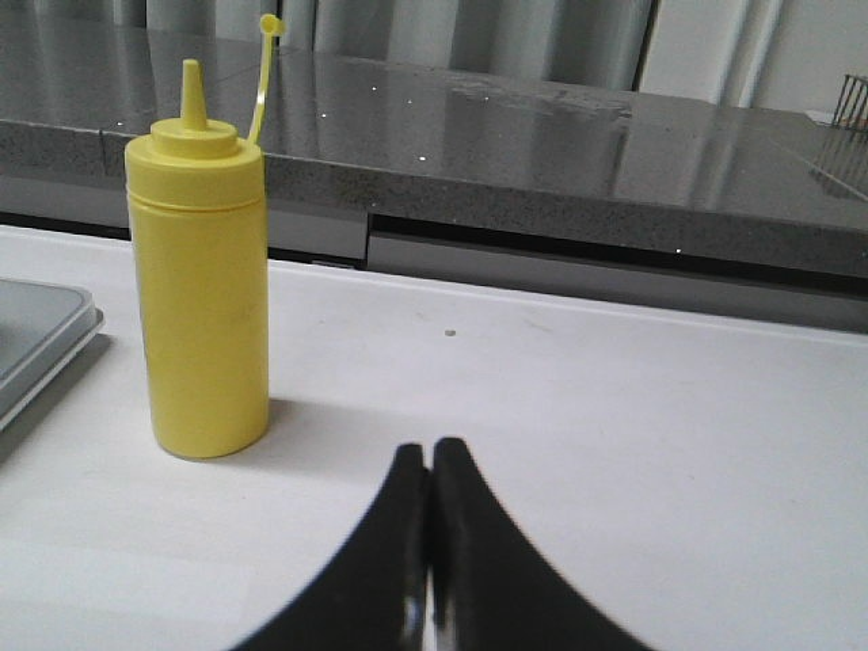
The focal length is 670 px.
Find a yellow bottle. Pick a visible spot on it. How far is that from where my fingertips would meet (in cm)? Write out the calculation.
Where the fingertips would meet: pixel (447, 493), depth ≈ 11.7 cm
Yellow bottle: pixel (194, 176), depth ≈ 29.1 cm
Ahead = object depth - fingertip depth = 29.1 - 11.7 = 17.4 cm
Right of the fingertips ≈ -10.5 cm
Down from the fingertips ≈ -8.9 cm
Distance = √(ahead² + right² + down²) = √(17.4² + (-10.5)² + (-8.9)²) = 22.2 cm
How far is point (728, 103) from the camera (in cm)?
107.4
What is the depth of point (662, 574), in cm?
32.4
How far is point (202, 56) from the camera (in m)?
0.935
